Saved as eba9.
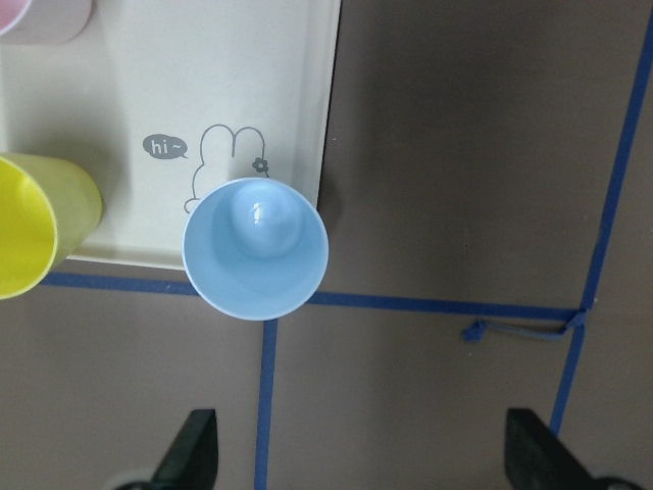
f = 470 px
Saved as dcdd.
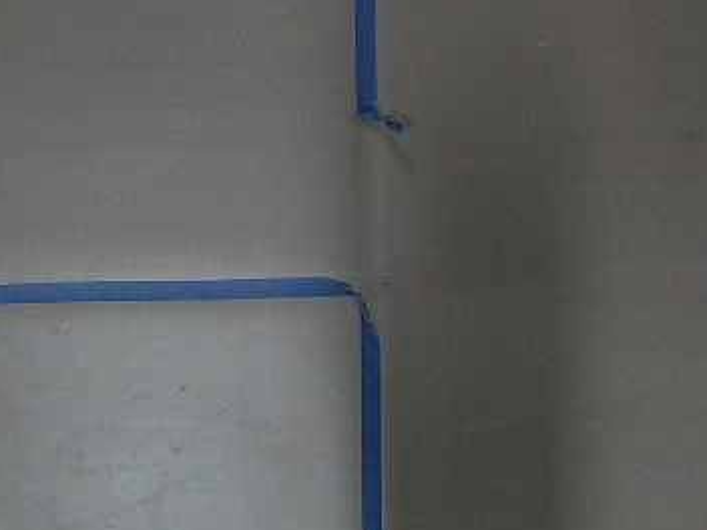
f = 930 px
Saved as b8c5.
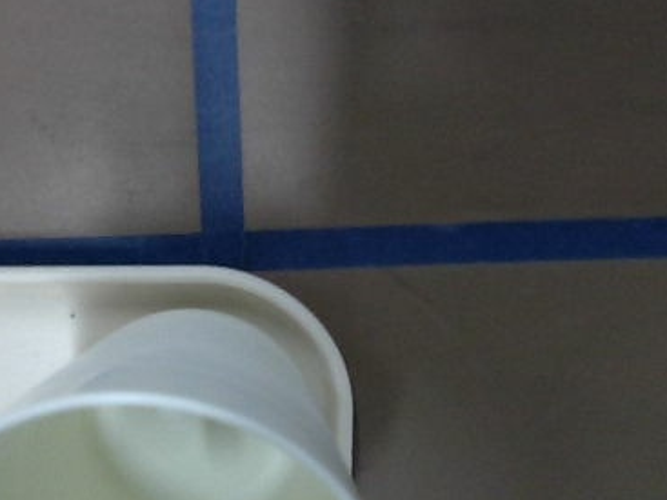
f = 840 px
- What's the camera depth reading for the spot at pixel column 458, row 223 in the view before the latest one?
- 46.8 cm
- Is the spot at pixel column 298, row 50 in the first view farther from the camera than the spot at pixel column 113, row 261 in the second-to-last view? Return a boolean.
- False
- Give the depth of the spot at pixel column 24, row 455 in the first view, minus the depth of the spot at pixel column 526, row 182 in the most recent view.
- 16.4 cm
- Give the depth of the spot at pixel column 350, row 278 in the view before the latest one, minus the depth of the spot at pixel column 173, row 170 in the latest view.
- 27.6 cm
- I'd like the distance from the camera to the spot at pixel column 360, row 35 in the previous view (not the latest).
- 46.0 cm
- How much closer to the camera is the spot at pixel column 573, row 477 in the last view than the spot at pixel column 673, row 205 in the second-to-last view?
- 25.0 cm
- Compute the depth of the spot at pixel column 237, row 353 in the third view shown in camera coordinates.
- 17.8 cm
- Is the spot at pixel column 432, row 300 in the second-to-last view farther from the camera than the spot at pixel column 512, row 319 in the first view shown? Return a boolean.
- True
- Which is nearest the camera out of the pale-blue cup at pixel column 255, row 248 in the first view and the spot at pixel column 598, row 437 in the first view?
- The pale-blue cup at pixel column 255, row 248 in the first view
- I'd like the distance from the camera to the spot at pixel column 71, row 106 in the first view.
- 29.9 cm
